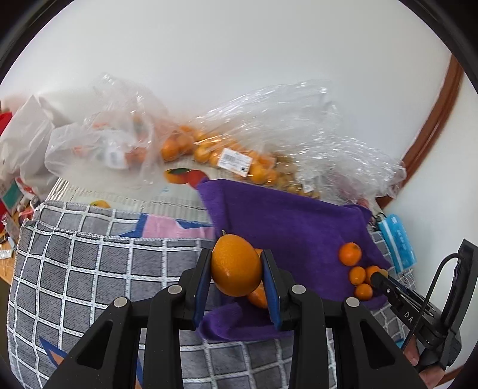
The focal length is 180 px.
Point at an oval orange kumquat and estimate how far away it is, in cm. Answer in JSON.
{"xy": [236, 265], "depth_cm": 10.0}
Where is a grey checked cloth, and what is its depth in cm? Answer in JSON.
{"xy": [89, 269], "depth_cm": 15.2}
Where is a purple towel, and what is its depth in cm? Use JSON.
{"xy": [286, 215], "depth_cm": 30.6}
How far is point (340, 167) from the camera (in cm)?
32.5
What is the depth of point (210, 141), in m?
0.321
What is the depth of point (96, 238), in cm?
17.7
